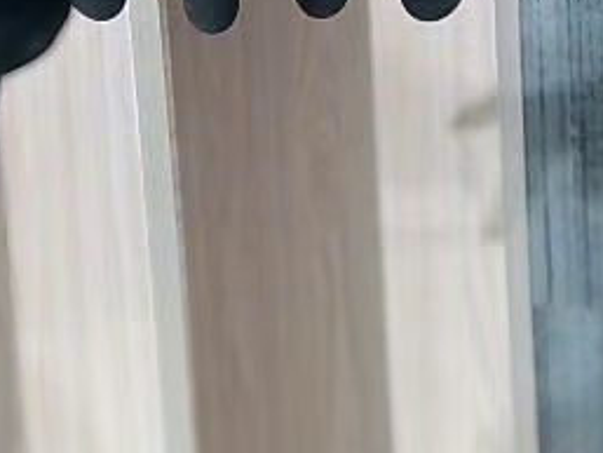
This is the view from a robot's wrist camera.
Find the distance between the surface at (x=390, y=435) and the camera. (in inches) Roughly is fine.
~27 inches
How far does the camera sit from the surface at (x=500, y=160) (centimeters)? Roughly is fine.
~63 centimeters
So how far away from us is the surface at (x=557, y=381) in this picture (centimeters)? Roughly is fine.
~70 centimeters
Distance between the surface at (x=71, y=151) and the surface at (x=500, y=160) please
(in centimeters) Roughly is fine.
~41 centimeters
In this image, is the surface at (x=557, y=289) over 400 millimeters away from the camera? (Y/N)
Y
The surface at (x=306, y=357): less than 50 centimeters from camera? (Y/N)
N
